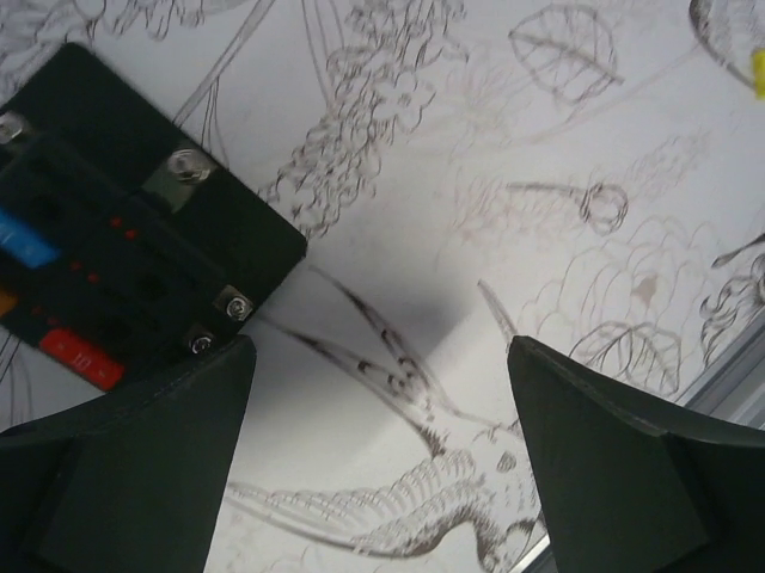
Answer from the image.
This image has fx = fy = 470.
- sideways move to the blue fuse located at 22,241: 81 mm left.
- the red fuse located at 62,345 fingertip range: 82 mm.
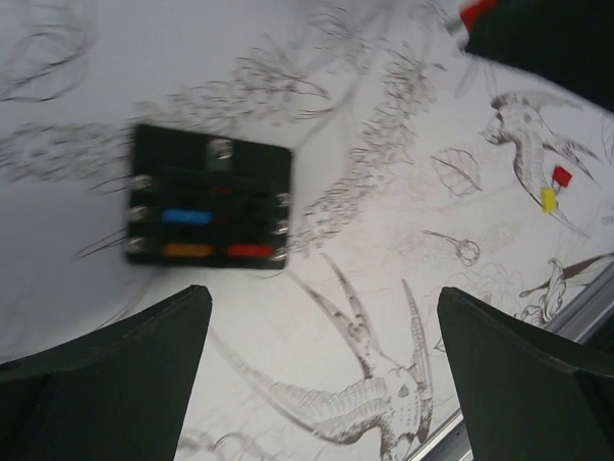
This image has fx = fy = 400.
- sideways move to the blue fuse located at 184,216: 61 mm left.
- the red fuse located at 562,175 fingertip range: 287 mm.
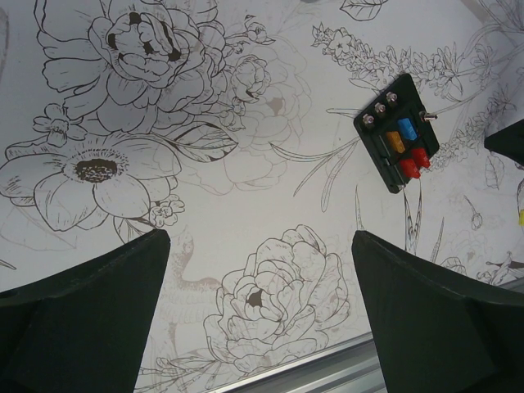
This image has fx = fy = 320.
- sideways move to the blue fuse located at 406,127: 122 mm right.
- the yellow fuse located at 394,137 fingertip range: 165 mm.
